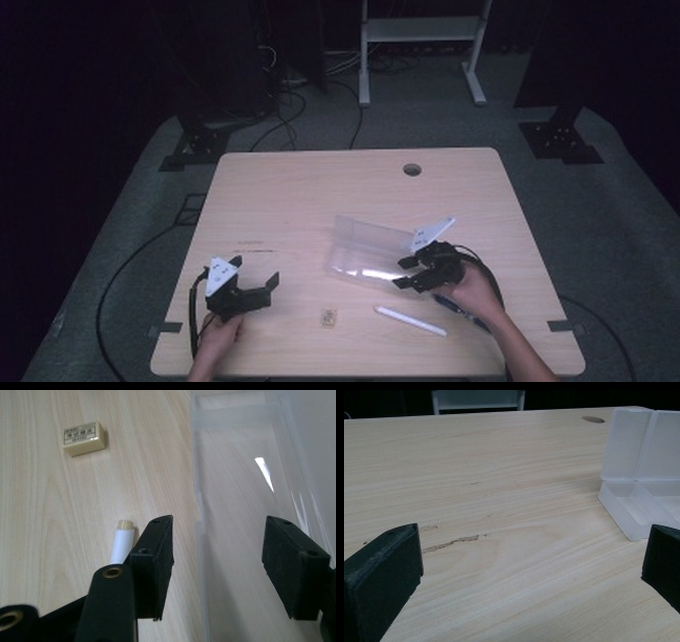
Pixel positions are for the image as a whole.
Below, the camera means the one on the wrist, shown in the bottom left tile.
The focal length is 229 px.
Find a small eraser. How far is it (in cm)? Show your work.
Position in the image: (83, 438)
Edges: (81, 424), (87, 452)
Size in the image = √((87 - 81)² + (452 - 424)²) = 29 px
Physical size ≈ 2.5 cm
Depth = focal length · physical size / size in the image = 229 · 2.5 / 29 = 19.7 cm
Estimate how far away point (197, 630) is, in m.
0.14
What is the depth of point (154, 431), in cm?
20.3
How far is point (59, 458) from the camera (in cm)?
19.9
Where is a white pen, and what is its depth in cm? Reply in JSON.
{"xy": [122, 542], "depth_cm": 15.0}
